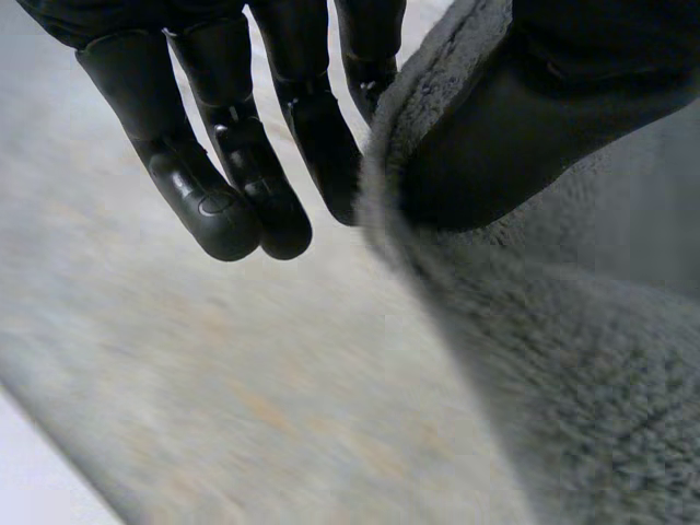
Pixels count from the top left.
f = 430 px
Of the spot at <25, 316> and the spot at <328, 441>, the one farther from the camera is the spot at <25, 316>.
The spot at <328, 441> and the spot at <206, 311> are 251 mm apart.
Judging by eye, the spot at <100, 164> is 730 mm from the camera.
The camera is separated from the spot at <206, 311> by 615 mm.
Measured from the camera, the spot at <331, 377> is 552 mm away.
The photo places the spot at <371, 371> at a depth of 543 mm.
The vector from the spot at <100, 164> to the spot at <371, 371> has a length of 581 mm.
